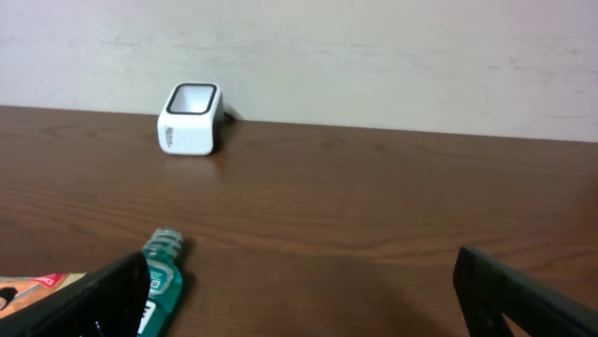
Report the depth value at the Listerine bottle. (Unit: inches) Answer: 11.0 in
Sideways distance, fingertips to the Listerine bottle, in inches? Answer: 5.0 in left
